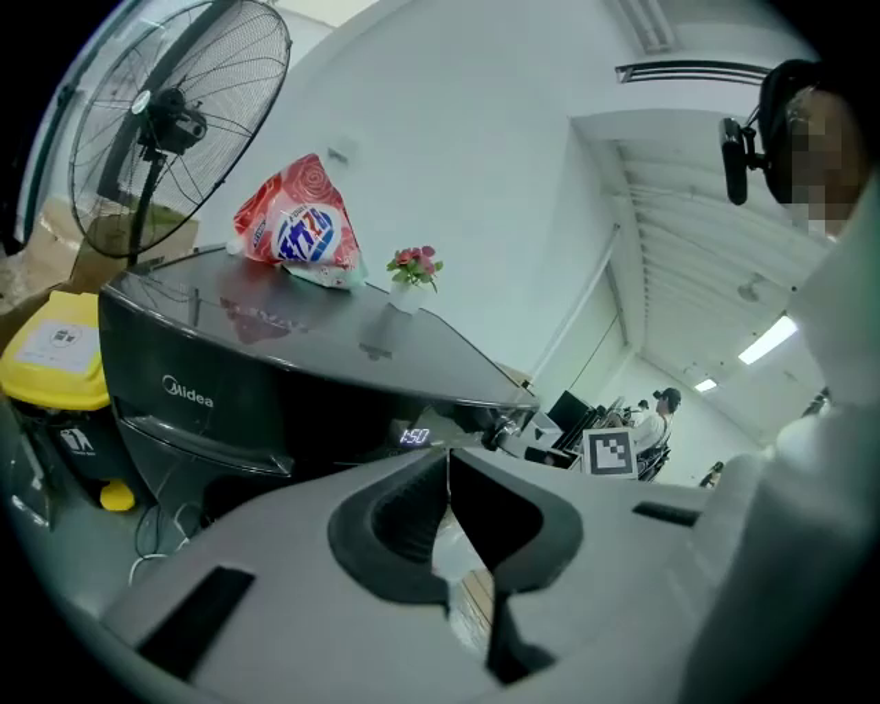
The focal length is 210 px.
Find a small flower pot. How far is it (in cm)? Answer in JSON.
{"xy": [407, 297], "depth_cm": 46.2}
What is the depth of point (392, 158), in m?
0.64
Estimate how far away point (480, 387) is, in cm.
29.8
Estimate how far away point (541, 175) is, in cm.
94.0
